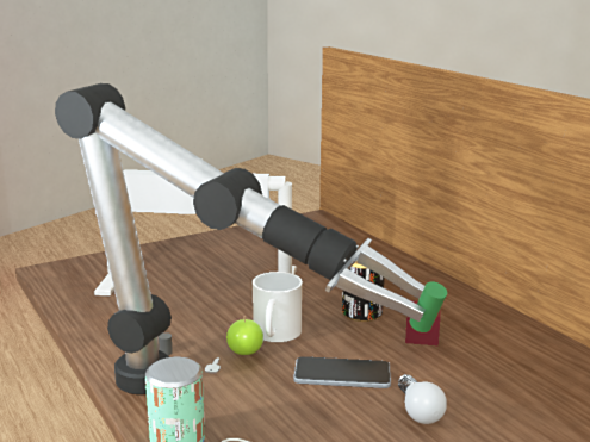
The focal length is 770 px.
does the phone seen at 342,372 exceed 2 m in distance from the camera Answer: no
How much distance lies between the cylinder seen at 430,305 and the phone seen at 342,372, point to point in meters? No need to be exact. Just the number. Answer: 0.3
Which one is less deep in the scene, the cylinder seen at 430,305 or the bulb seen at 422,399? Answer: cylinder
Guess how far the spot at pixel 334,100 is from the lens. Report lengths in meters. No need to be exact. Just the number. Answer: 1.8
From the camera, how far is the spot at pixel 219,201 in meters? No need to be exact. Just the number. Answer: 1.0
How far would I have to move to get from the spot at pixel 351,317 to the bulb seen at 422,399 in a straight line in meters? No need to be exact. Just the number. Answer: 0.3
